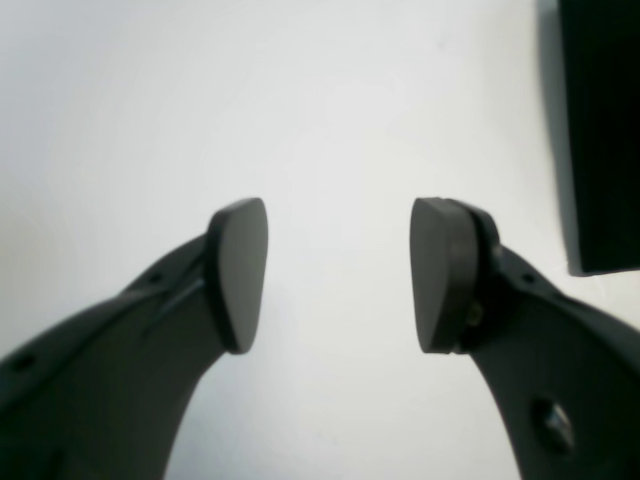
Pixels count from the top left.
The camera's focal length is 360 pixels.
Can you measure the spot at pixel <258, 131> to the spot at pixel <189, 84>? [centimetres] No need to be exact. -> About 7 cm.
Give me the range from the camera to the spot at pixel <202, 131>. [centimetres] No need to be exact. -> It's about 26 cm away.
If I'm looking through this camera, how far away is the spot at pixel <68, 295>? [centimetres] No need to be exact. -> The camera is 25 cm from the spot at pixel <68, 295>.
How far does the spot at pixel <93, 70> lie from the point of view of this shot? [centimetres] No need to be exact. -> It's 29 cm away.
